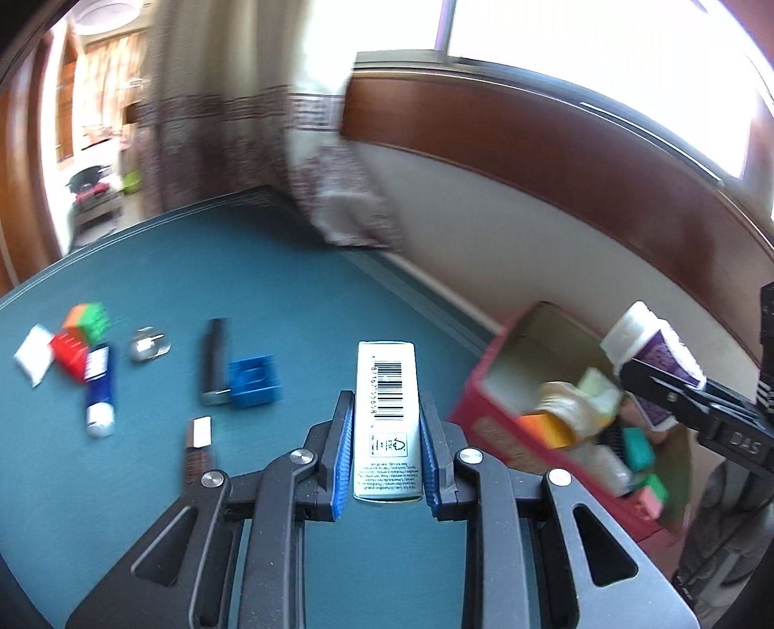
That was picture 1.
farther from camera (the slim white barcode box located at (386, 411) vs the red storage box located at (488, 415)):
red storage box
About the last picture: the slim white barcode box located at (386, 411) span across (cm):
2.3
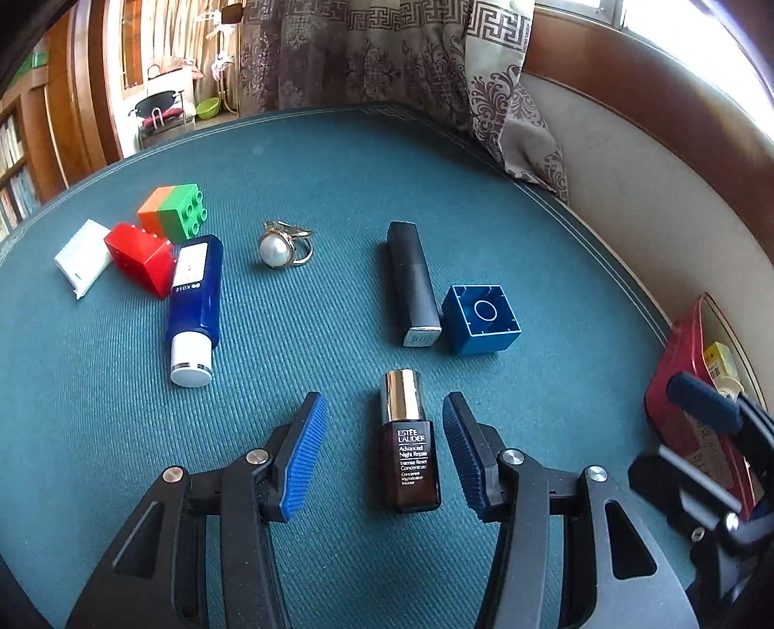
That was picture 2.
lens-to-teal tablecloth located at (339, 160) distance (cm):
25.6
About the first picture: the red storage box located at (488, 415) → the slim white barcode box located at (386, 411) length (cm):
10.7
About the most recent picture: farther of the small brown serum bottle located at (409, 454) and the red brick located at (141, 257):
red brick
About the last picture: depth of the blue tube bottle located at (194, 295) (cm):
12.4
